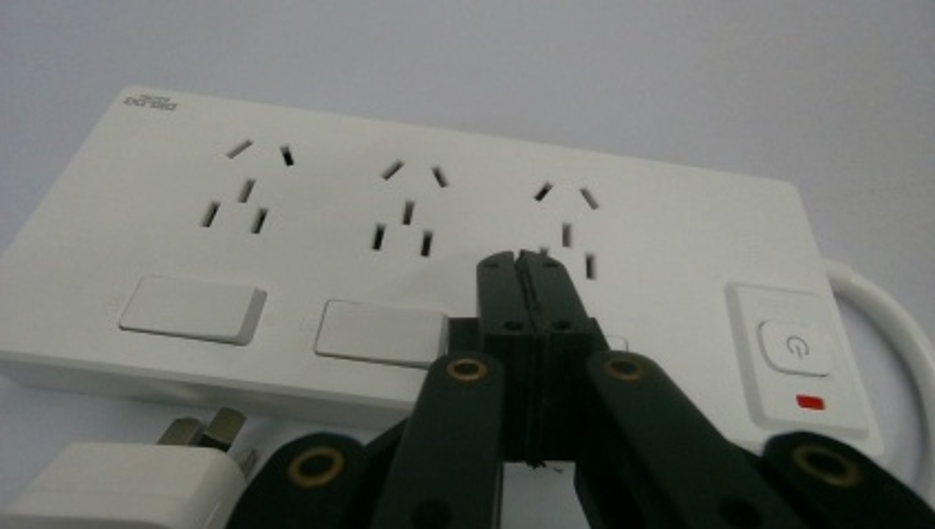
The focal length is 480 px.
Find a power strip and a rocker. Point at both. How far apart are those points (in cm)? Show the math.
Power strip: pixel (331, 236), depth ≈ 12.4 cm
Rocker: pixel (380, 331), depth ≈ 11.1 cm
Difference in the image plane ≈ 2.7 cm
Depth difference = 12.4 - 11.1 = 1.3 cm
Total distance = √(difference in the image plane² + depth difference²) = √(2.7² + 1.3²) = 3.0 cm
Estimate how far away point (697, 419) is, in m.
0.06
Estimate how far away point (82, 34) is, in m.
0.19
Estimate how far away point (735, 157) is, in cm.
19.2
